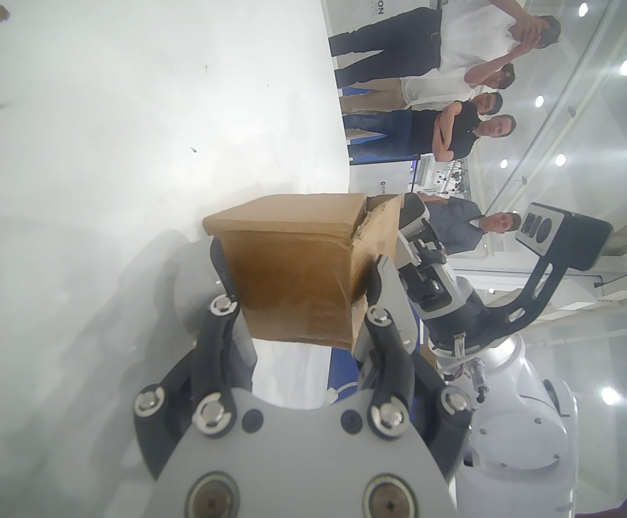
Where along the depth axis is the spot at pixel [161, 114], counting from the camera, in inches?
Answer:
3.9in.
How far from the camera would you say the spot at pixel [463, 382] is, in inches?
Answer:
7.6in.
Would you say the spot at pixel [366, 339] lies more than 1.5in from where the camera is? Write 1 for yes and 0 for no.
Answer:
1
